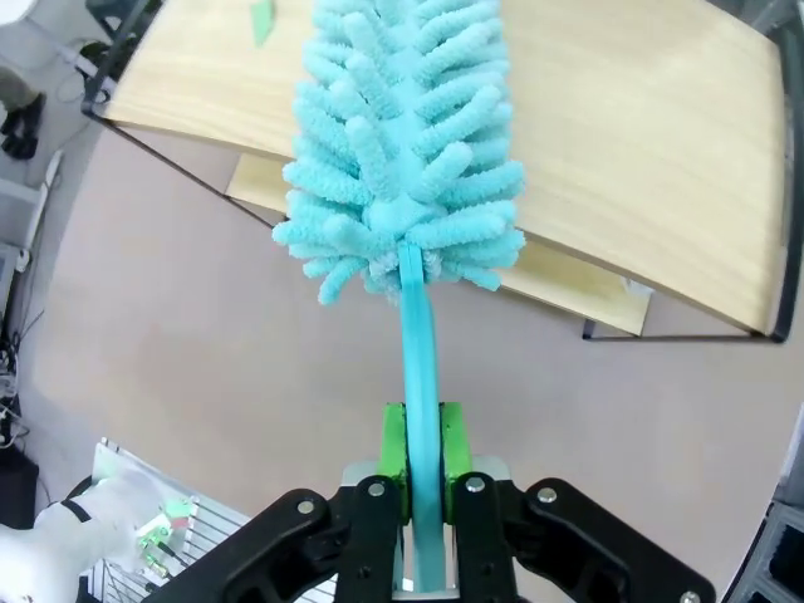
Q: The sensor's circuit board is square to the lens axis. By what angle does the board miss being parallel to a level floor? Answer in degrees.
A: 7 degrees
